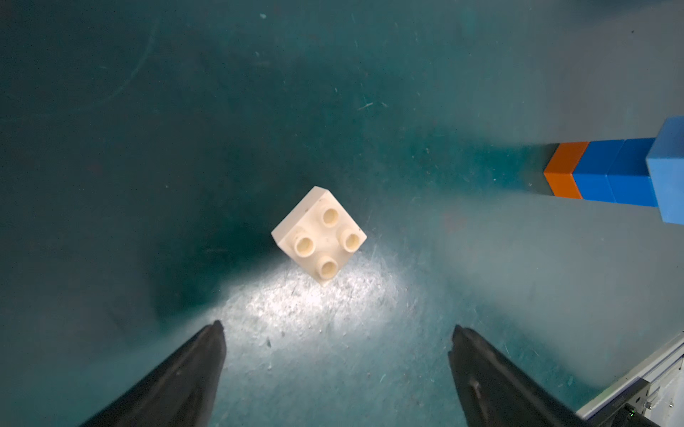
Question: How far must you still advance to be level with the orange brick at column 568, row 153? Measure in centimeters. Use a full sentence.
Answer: The remaining forward travel before the fingers are even with the orange brick at column 568, row 153 is 12.5 cm.

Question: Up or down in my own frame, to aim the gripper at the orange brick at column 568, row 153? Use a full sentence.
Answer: In the gripper's own frame, the vertical direction toward the orange brick at column 568, row 153 is up.

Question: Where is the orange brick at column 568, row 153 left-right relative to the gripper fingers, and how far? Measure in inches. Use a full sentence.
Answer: With respect to the gripper tips, the lateral displacement of the orange brick at column 568, row 153 is 7.2 in right.

